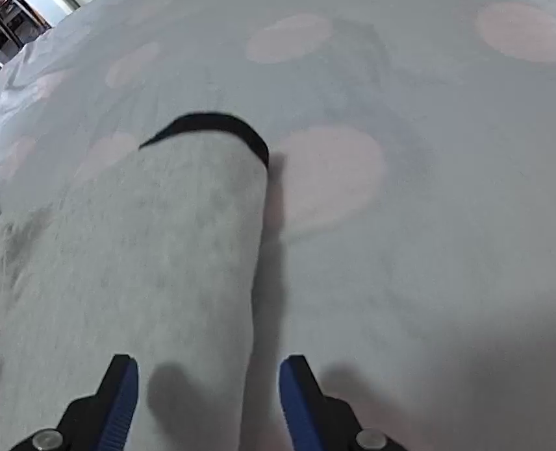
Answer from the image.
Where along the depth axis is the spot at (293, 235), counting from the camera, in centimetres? 19.1 centimetres
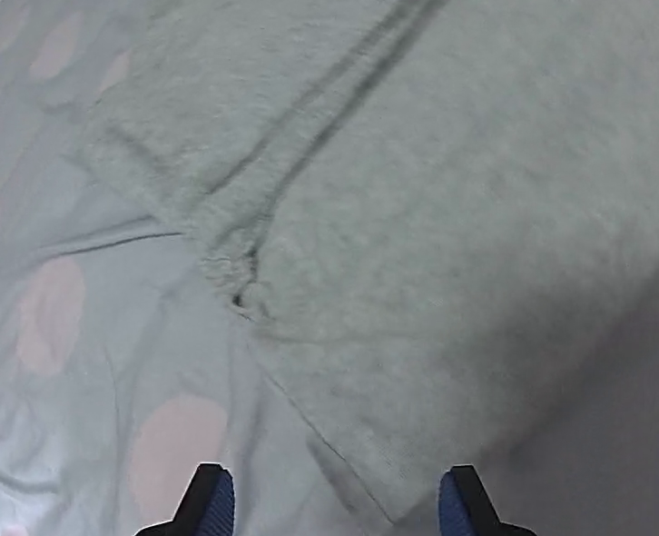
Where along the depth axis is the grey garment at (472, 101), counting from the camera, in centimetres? 21.3 centimetres
